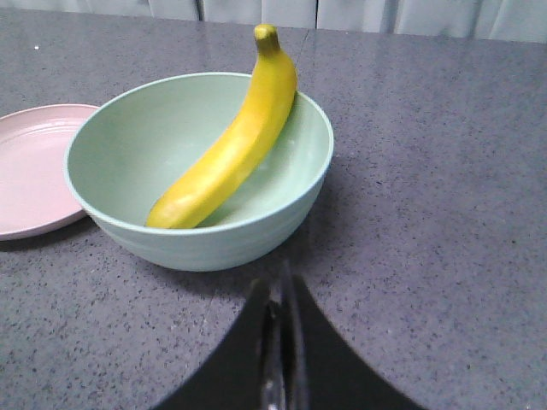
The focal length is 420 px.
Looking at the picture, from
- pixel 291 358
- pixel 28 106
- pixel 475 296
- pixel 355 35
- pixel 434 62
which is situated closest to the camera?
pixel 291 358

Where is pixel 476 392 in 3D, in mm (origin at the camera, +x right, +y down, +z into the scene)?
(131, 126, 271)

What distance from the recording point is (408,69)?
58.7 centimetres

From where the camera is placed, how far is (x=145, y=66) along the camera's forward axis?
612 millimetres

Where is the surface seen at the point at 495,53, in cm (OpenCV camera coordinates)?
(32.5, -20.5, 61.5)

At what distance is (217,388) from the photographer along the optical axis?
6.6cm

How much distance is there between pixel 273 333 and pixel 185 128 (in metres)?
0.34

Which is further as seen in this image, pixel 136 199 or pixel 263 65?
pixel 136 199

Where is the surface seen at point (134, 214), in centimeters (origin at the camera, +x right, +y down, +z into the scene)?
(-11.5, 1.7, 35.5)

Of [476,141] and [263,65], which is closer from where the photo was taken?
[263,65]

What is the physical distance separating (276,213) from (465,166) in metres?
0.27

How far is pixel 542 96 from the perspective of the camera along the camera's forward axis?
52.9 cm

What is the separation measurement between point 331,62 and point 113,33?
1.190 ft

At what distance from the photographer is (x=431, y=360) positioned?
0.29 m

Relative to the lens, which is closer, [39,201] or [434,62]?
[39,201]

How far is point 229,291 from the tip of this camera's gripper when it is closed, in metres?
0.22

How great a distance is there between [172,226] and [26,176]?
0.653 ft

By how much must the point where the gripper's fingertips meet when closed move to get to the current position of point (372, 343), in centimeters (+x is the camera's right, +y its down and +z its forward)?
(6.8, 7.2, 18.0)

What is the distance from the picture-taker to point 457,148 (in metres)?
0.46

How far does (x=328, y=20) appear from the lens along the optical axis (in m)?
0.69

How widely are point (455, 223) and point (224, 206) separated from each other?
0.21 meters

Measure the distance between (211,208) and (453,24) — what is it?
0.52 m

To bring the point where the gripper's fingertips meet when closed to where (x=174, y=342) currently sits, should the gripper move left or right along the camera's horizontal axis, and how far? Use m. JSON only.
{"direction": "left", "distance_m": 0.071}

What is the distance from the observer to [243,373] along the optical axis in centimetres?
7.1

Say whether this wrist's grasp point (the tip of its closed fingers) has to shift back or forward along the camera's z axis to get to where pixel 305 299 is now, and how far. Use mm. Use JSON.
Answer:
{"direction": "back", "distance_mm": 18}

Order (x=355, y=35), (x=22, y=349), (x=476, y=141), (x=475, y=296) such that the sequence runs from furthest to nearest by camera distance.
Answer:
(x=355, y=35) → (x=476, y=141) → (x=475, y=296) → (x=22, y=349)

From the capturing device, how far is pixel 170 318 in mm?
314
